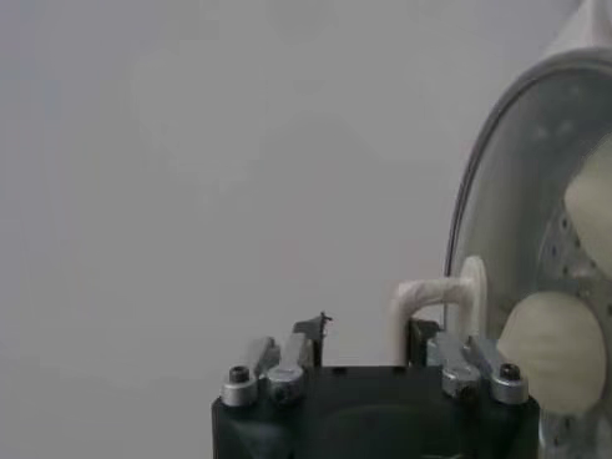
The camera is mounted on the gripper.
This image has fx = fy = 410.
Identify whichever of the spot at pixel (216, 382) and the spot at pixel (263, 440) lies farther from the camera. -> spot at pixel (216, 382)
